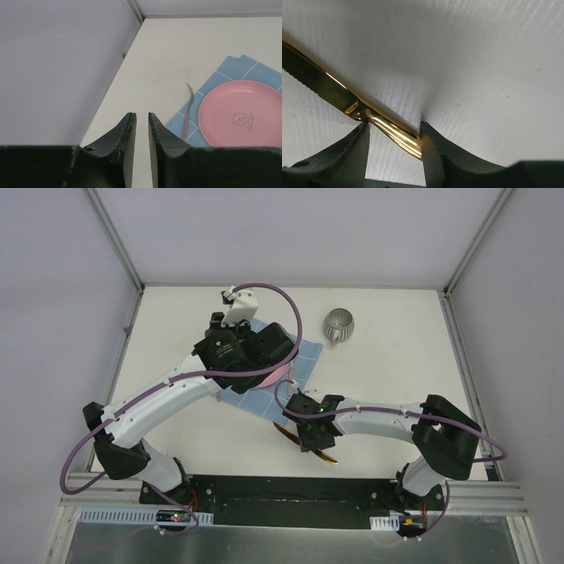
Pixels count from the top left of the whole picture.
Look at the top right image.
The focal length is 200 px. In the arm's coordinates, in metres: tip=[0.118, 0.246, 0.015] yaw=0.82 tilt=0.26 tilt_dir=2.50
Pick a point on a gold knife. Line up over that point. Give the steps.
Gold knife: pixel (306, 76)
Where the gripper would land: (395, 125)
Offset right in the picture ≈ -0.054 m
Offset up in the picture ≈ 0.041 m
Picture right, in the arm's axes = (cos(yaw), sin(yaw)) = (cos(0.82), sin(0.82)) = (0.682, 0.731)
Picture up, in the arm's axes = (-sin(yaw), cos(yaw)) = (-0.731, 0.682)
Move = offset right · picture right + offset up · picture up = -0.054 · (0.682, 0.731) + 0.041 · (-0.731, 0.682) = (-0.067, -0.012) m
Goal = tip + move = (0.118, 0.246) + (-0.067, -0.012) = (0.051, 0.234) m
Length of the move = √((-0.067)² + (-0.012)²) = 0.068 m
Lined up before moving (within 0.02 m)? 0.068 ≥ 0.02, so no
